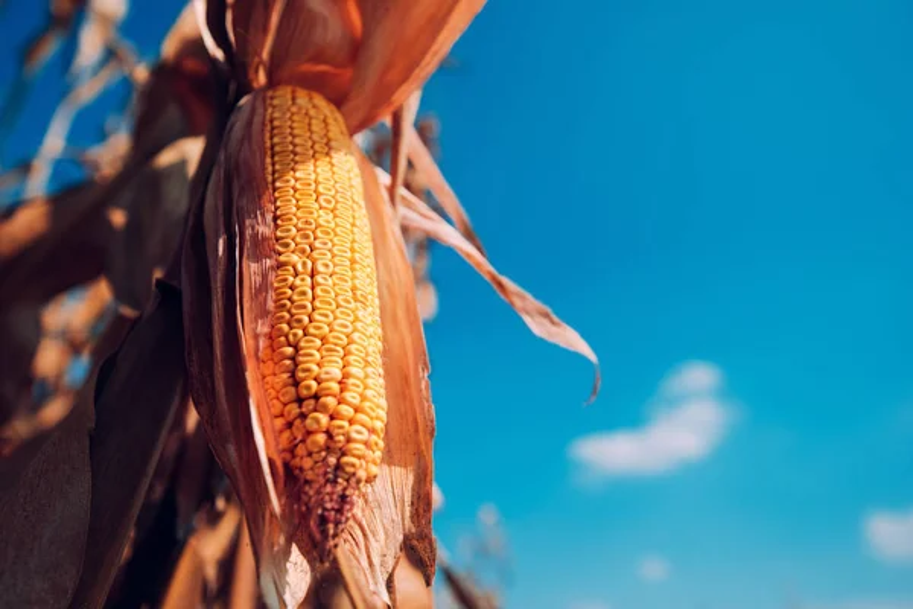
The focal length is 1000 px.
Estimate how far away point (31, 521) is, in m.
0.389
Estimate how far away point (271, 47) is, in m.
0.564
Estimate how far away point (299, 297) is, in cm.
40.2
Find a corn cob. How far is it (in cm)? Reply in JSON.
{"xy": [320, 311], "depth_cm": 39.7}
